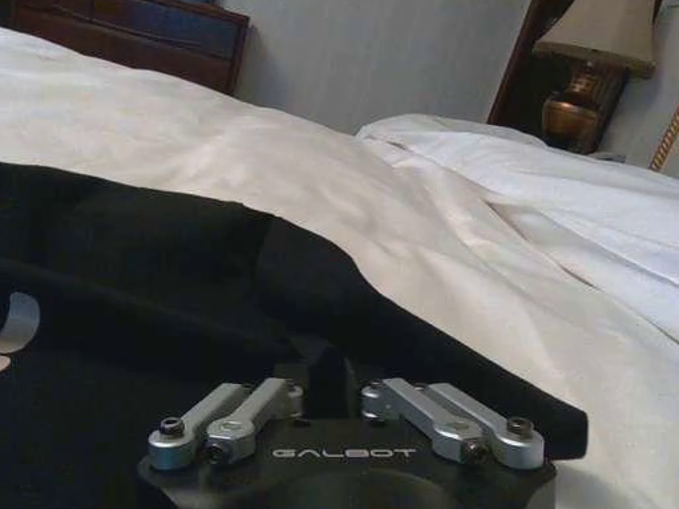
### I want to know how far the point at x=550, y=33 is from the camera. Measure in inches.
About 80.0 inches.

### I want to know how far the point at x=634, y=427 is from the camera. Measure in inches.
About 10.8 inches.

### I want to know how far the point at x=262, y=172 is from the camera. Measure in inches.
About 19.7 inches.

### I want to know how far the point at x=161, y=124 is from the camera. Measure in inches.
About 24.2 inches.

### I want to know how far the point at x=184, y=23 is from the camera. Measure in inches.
About 98.6 inches.

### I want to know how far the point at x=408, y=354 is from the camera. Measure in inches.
About 8.9 inches.

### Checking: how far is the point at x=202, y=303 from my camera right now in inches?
The point at x=202, y=303 sits about 10.0 inches away.

